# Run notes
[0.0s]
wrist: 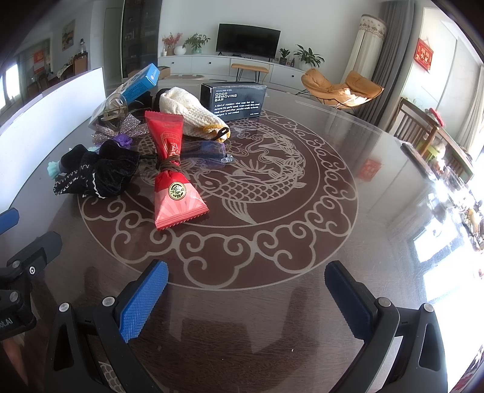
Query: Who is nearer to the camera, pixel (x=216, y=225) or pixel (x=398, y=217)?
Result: pixel (x=216, y=225)
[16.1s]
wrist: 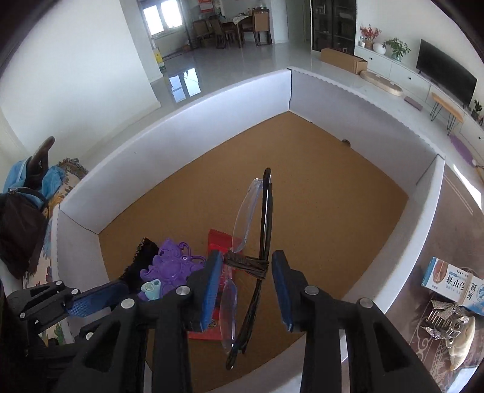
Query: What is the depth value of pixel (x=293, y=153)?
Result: roughly 27.9 cm
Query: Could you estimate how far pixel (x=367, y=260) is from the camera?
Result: roughly 18.4 cm
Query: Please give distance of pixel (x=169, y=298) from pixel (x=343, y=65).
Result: roughly 287.5 cm
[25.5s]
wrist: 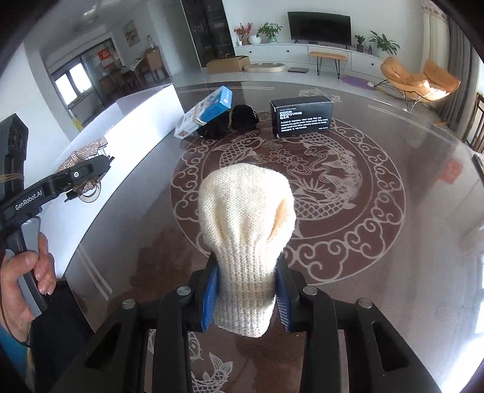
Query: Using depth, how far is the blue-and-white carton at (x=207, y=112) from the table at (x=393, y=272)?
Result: roughly 34.2 cm
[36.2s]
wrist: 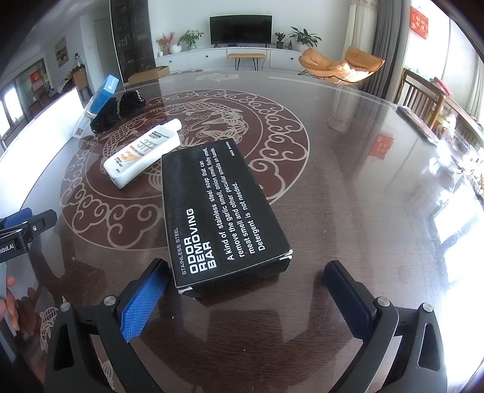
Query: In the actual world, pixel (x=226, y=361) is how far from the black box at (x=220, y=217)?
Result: roughly 8.7 cm
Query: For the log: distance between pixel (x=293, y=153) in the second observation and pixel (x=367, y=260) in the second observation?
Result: roughly 19.2 cm
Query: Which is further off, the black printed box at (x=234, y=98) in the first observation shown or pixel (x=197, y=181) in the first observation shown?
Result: the black printed box at (x=234, y=98) in the first observation shown
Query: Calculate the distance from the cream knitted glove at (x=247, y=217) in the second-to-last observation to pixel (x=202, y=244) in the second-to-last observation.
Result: roughly 12.5 cm
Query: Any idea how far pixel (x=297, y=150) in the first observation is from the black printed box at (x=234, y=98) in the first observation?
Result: roughly 12.0 cm
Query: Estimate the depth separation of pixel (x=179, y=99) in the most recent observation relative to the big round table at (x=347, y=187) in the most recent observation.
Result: roughly 13.3 cm
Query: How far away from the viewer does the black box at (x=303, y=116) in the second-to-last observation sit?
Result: roughly 26.7 cm
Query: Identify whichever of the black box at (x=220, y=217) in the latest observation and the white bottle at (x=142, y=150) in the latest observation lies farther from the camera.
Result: the white bottle
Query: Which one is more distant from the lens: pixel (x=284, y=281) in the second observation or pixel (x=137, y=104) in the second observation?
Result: pixel (x=137, y=104) in the second observation
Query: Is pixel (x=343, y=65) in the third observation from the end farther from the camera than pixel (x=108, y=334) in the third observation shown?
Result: yes
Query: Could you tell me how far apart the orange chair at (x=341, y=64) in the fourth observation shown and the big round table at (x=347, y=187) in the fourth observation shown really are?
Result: roughly 176.3 cm
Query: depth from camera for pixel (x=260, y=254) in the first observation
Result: roughly 13.9 cm
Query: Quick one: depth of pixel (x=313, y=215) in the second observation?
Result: roughly 22.5 cm
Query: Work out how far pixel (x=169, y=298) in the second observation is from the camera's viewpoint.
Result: roughly 7.2 cm
